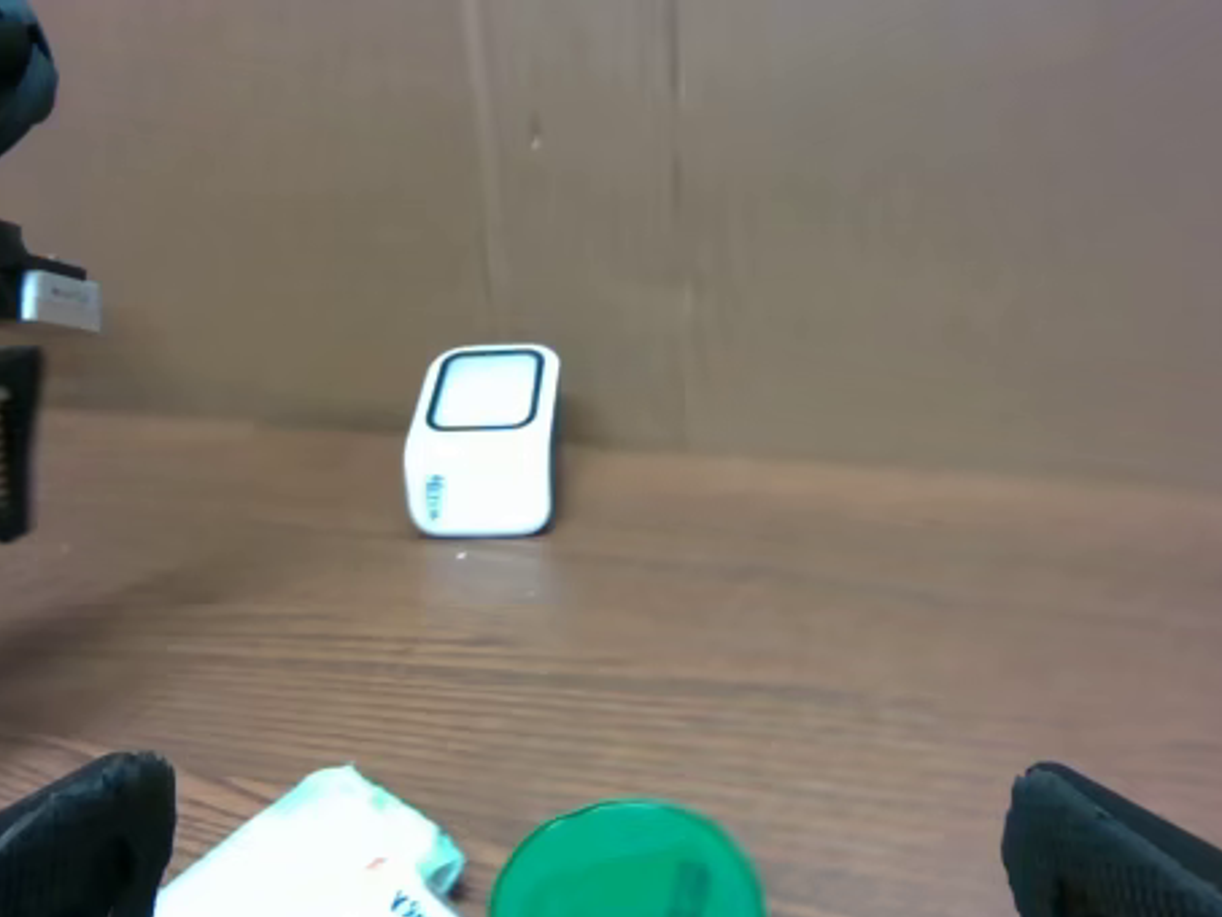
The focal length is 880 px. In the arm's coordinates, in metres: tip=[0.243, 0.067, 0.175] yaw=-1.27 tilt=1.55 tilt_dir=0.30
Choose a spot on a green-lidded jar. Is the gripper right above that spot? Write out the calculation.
Green-lidded jar: at (627, 894)
Spot straight below the gripper: below the image
Offset right in the image ≈ 0.002 m
Offset up in the image ≈ 0.075 m
Image right, in the arm's axes = (cos(yaw), sin(yaw)) = (cos(-1.27), sin(-1.27)) = (0.296, -0.955)
Image up, in the arm's axes = (-sin(yaw), cos(yaw)) = (0.955, 0.296)
Move = offset right × image right + offset up × image up = 0.002 × (0.296, -0.955) + 0.075 × (0.955, 0.296) = (0.072, 0.020) m
Goal = tip + move = (0.243, 0.067) + (0.072, 0.020) = (0.315, 0.087) m
Distance to move = √(0.072² + 0.020²) = 0.075 m
Lined up (within 0.02 m)? 0.075 ≥ 0.02, so no
